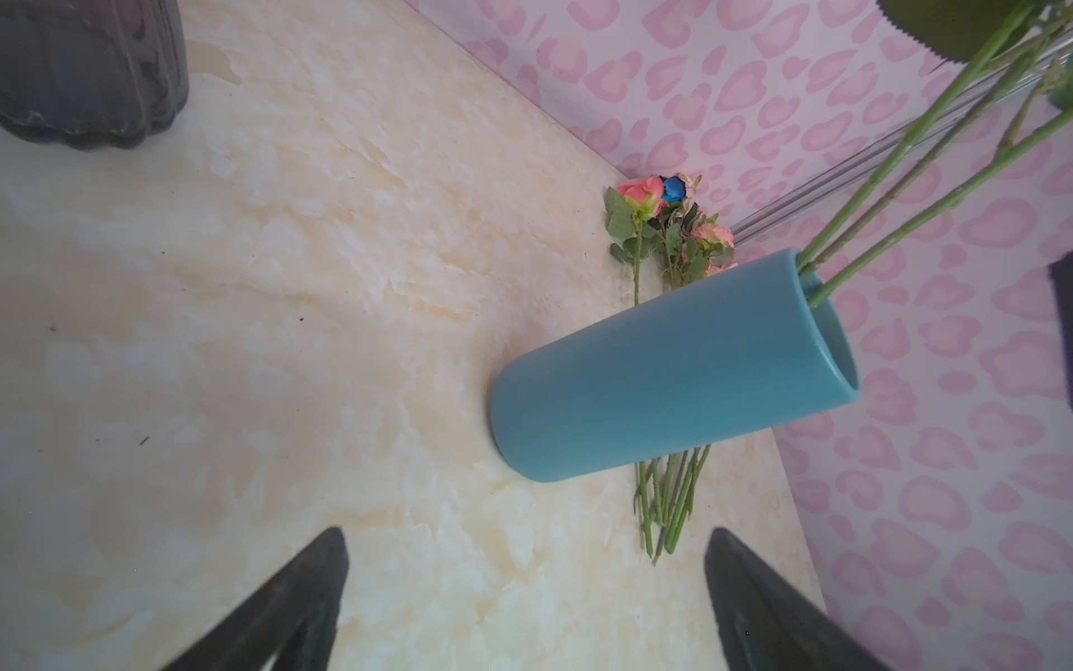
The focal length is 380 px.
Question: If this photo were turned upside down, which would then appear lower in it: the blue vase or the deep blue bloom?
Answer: the deep blue bloom

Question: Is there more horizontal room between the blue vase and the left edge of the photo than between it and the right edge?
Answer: yes

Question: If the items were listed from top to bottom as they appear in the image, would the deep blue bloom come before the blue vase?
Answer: yes

